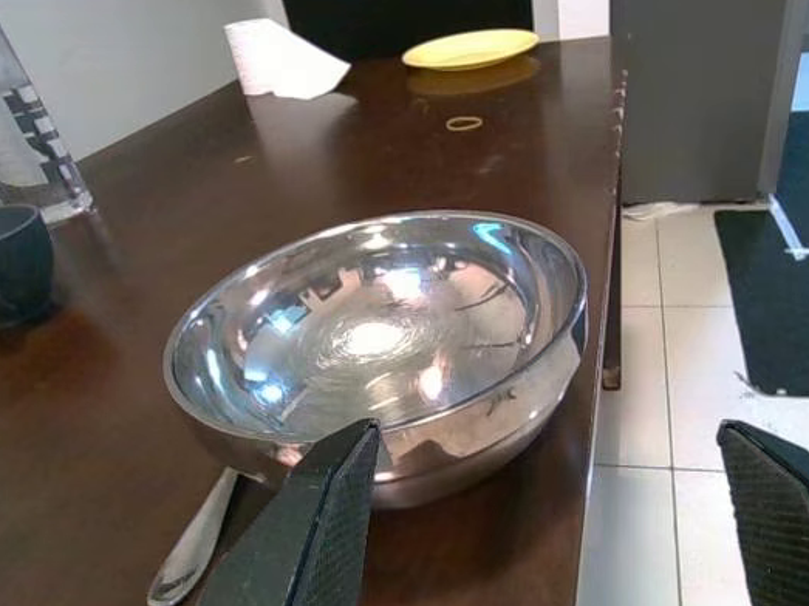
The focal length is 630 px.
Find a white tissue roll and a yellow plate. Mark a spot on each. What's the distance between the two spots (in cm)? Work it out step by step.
White tissue roll: at (280, 59), depth ≈ 91.0 cm
Yellow plate: at (469, 50), depth ≈ 94.5 cm
Difference in the image plane ≈ 27.5 cm
Depth difference = 94.5 − 91.0 = 3.5 cm
Distance = √(difference in the image plane² + depth difference²) = √(27.5² + 3.5²) = 27.7 cm
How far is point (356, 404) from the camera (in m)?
0.25
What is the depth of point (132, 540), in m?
0.26
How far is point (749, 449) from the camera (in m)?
0.10
